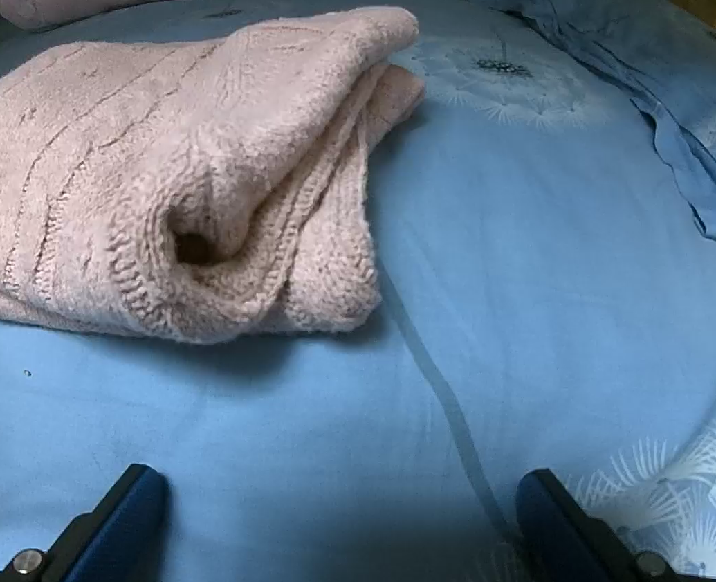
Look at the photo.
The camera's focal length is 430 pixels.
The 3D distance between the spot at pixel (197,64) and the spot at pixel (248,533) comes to 17.6 cm.
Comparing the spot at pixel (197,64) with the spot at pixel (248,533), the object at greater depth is the spot at pixel (197,64).
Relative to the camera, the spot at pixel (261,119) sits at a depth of 10.5 cm.
